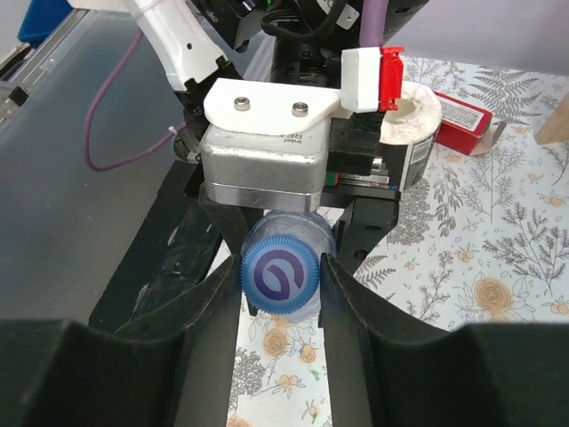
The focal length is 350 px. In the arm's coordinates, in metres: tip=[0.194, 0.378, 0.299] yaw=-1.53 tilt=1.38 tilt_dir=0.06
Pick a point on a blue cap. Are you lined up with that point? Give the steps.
Blue cap: at (279, 266)
Going straight down, the gripper lands at: (281, 262)
Error right in the image ≈ 0.002 m
Error up in the image ≈ -0.008 m
Image right, in the arm's axes = (cos(yaw), sin(yaw)) = (cos(-1.53), sin(-1.53)) = (0.041, -0.999)
Image up, in the arm's axes = (-sin(yaw), cos(yaw)) = (0.999, 0.041)
Move = error right × image right + error up × image up = 0.002 × (0.041, -0.999) + (-0.008) × (0.999, 0.041) = (-0.008, -0.002) m
Target = tip + move = (0.194, 0.378) + (-0.008, -0.002) = (0.186, 0.376) m
Length of the move = √((-0.008)² + (-0.002)²) = 0.008 m
Lined up (within 0.02 m)? 0.008 < 0.02, so yes
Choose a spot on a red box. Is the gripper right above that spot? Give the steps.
Red box: at (465, 132)
Going straight down, the gripper lands at: (281, 262)
Error right in the image ≈ 0.215 m
Error up in the image ≈ 0.264 m
Image right, in the arm's axes = (cos(yaw), sin(yaw)) = (cos(-1.53), sin(-1.53)) = (0.041, -0.999)
Image up, in the arm's axes = (-sin(yaw), cos(yaw)) = (0.999, 0.041)
Move = error right × image right + error up × image up = 0.215 × (0.041, -0.999) + 0.264 × (0.999, 0.041) = (0.273, -0.204) m
Target = tip + move = (0.194, 0.378) + (0.273, -0.204) = (0.467, 0.174) m
Length of the move = √(0.273² + (-0.204)²) = 0.341 m
Lined up (within 0.02 m)? 0.341 ≥ 0.02, so no
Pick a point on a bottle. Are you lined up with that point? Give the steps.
Bottle: at (283, 248)
Going straight down, the gripper lands at: (281, 262)
Error right in the image ≈ 0.003 m
Error up in the image ≈ -0.002 m
Image right, in the arm's axes = (cos(yaw), sin(yaw)) = (cos(-1.53), sin(-1.53)) = (0.041, -0.999)
Image up, in the arm's axes = (-sin(yaw), cos(yaw)) = (0.999, 0.041)
Move = error right × image right + error up × image up = 0.003 × (0.041, -0.999) + (-0.002) × (0.999, 0.041) = (-0.002, -0.003) m
Target = tip + move = (0.194, 0.378) + (-0.002, -0.003) = (0.192, 0.375) m
Length of the move = √((-0.002)² + (-0.003)²) = 0.004 m
Lined up (within 0.02 m)? 0.004 < 0.02, so yes
